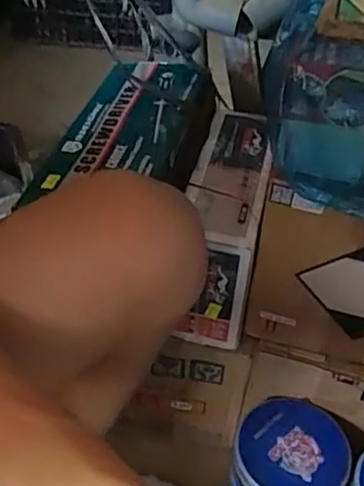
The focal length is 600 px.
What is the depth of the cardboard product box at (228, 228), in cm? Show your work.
Endpoints: (241, 112), (198, 344)
Actual size ≈ 25.4 cm
Size in pixels = sqrt((241 - 198)^2 + (344 - 112)^2) = 236 px
Depth = focal length * actual size / size in pixels = 600 * 25.4 / 236 = 64.6 cm
